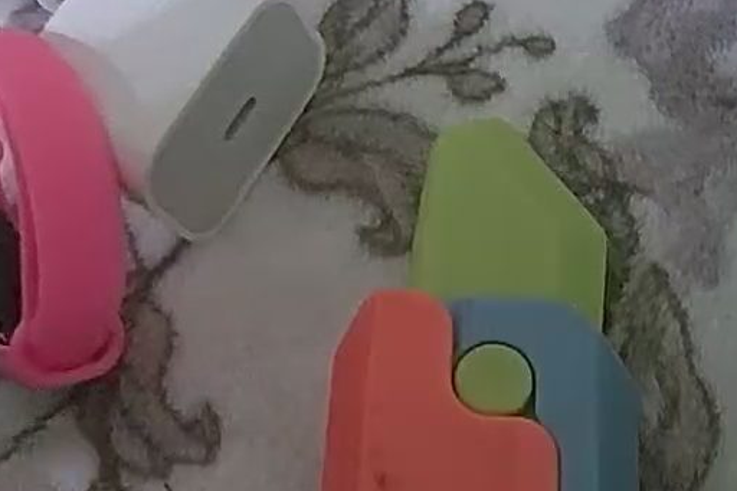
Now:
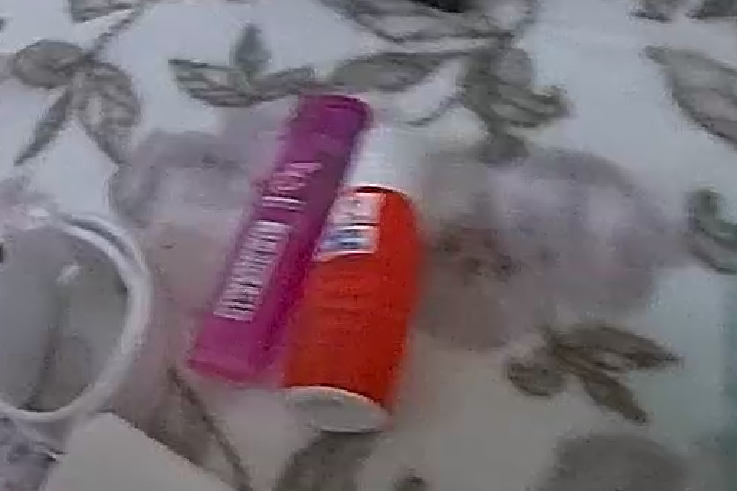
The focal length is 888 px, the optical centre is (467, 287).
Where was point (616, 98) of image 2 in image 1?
out of view
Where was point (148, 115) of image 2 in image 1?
out of view
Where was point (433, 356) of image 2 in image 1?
out of view
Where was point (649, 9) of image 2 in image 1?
out of view
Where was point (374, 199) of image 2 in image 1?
out of view
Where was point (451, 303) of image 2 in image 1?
out of view
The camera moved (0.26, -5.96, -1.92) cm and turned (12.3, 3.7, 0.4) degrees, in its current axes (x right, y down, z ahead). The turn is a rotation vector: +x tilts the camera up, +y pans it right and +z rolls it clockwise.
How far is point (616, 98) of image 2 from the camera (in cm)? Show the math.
Match in image 1: out of view, so can't triangulate
Depth ≈ 23.6 cm
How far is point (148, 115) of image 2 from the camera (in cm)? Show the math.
Match in image 1: out of view, so can't triangulate
Depth ≈ 25.5 cm
